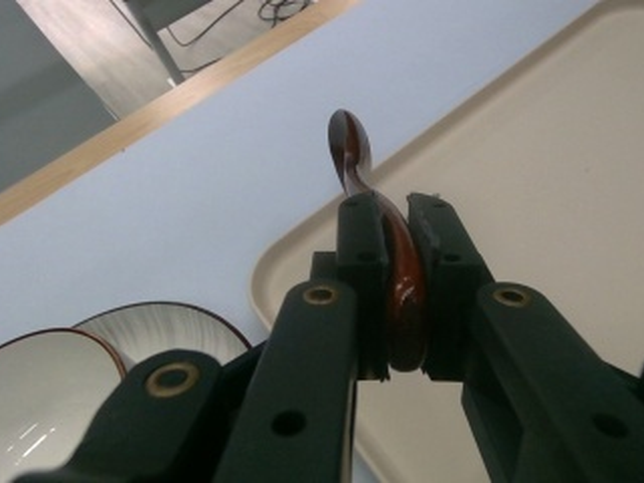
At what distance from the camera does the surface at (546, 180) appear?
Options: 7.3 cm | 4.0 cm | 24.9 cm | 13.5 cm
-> 24.9 cm
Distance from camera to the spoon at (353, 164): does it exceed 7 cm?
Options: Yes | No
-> Yes
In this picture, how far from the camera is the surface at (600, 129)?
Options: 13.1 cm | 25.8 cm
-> 25.8 cm
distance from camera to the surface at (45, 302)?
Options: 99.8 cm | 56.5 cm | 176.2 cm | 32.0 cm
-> 32.0 cm
